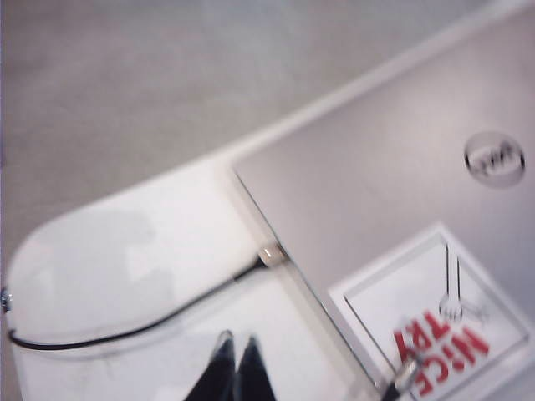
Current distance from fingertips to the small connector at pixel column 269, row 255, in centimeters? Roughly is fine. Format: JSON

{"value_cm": 18}

